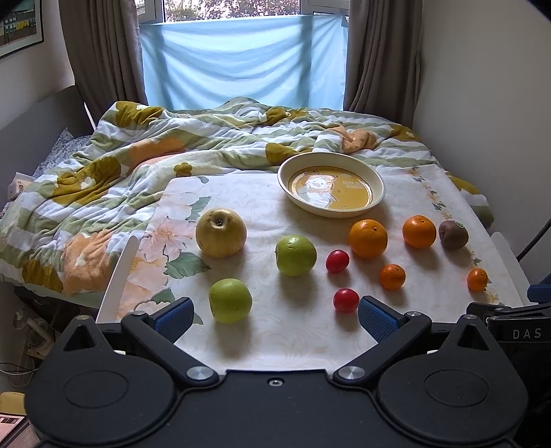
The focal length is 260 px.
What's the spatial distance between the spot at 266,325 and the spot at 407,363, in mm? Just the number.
242
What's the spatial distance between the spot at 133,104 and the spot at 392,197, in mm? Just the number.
1173
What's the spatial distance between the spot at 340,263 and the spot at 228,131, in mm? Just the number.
857
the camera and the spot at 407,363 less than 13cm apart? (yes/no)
Yes.
